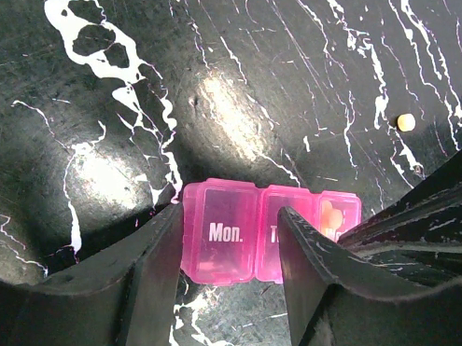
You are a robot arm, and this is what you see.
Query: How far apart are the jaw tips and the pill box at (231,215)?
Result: 0.8 cm.
